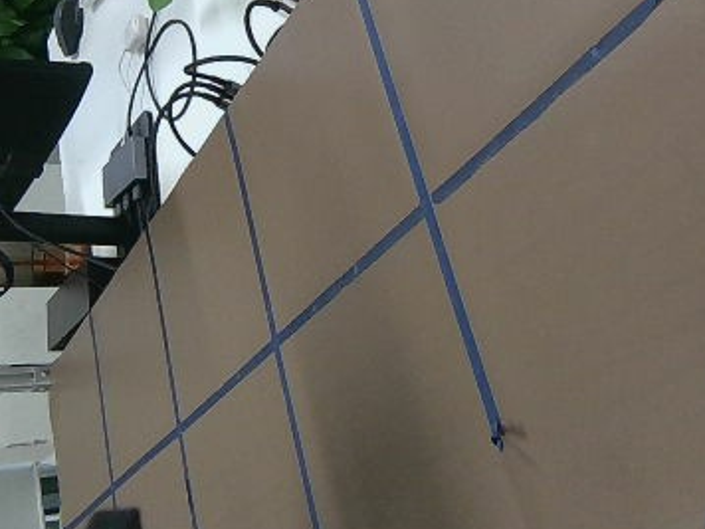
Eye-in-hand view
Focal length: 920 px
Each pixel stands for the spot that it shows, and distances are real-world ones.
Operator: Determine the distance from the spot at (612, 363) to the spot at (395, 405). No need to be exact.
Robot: 20 centimetres
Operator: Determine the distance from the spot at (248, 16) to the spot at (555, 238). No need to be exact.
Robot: 46 centimetres
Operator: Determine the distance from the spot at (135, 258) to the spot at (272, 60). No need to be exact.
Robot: 39 centimetres
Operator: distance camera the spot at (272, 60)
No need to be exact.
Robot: 79 centimetres
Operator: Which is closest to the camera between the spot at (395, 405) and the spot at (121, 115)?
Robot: the spot at (395, 405)
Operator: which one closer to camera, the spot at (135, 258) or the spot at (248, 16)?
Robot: the spot at (248, 16)
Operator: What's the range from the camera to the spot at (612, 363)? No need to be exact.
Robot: 48 centimetres
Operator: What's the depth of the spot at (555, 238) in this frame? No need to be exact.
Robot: 51 centimetres
